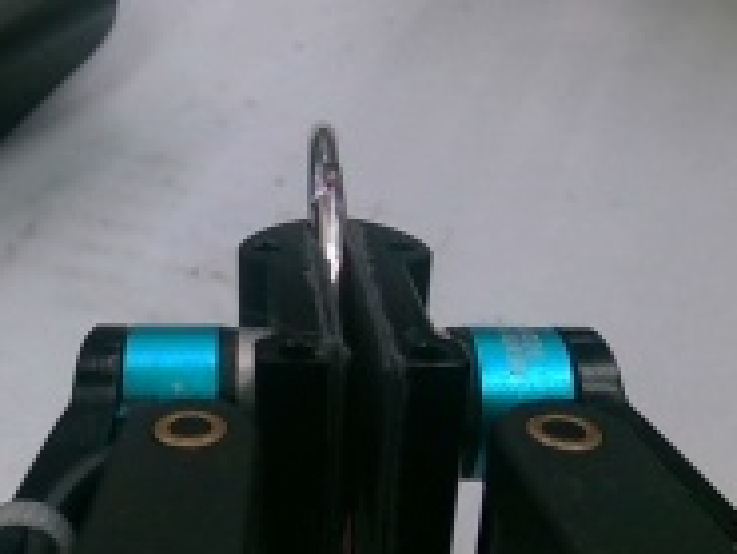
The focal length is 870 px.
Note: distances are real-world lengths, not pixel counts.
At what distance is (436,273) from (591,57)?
0.450ft

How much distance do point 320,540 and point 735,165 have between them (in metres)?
0.261

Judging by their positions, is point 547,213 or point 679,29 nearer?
point 547,213

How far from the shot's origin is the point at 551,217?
28.0cm

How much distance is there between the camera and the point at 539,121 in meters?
0.314

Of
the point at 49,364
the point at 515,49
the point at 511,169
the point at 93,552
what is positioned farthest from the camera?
the point at 515,49

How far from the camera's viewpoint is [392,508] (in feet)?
0.272

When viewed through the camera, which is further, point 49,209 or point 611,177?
point 611,177

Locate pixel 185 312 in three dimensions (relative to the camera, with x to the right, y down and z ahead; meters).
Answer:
(-0.052, 0.010, 0.238)

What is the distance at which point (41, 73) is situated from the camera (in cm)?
29.3

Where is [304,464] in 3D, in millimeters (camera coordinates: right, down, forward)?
(-6, 18, 83)

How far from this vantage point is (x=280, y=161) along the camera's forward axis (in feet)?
0.944

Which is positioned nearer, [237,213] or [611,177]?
[237,213]

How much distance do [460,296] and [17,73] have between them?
0.163m

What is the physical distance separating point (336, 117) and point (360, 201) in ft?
0.146

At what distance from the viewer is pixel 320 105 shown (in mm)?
311

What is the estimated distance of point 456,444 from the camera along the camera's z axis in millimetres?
82

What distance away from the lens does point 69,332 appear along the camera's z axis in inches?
9.00

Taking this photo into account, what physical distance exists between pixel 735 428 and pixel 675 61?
0.170m

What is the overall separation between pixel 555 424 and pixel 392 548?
0.066ft

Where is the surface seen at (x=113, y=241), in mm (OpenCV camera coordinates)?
(-78, -11, 255)

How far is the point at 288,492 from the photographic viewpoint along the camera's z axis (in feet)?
0.274

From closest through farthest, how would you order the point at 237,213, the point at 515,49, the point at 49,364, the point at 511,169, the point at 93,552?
the point at 93,552
the point at 49,364
the point at 237,213
the point at 511,169
the point at 515,49
